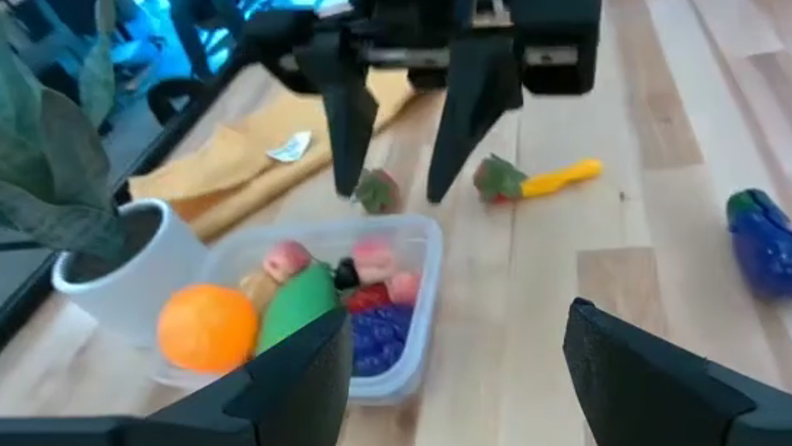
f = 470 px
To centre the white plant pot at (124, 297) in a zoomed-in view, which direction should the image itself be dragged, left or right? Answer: right
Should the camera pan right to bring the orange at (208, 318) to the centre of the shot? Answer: no
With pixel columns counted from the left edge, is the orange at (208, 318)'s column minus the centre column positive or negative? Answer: negative
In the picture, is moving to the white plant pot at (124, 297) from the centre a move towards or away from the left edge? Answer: towards
